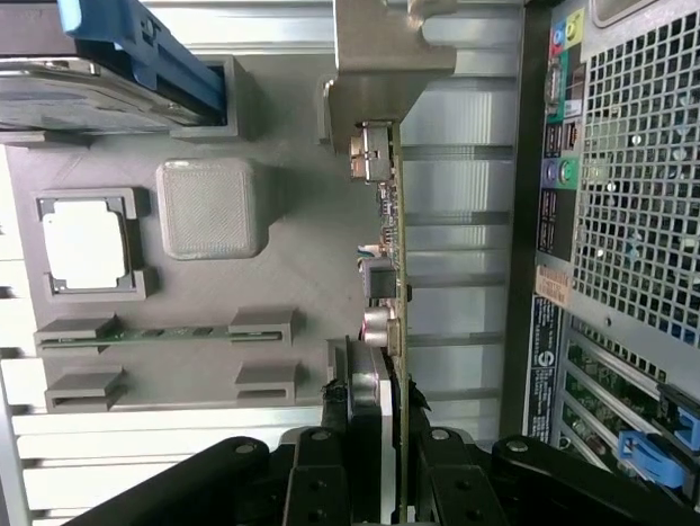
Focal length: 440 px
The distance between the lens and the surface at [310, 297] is 28 cm.
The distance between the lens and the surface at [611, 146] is 19 cm.
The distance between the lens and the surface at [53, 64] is 11 cm.
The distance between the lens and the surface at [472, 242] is 28 cm.
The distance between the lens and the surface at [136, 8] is 12 cm.
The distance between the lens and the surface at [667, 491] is 16 cm.
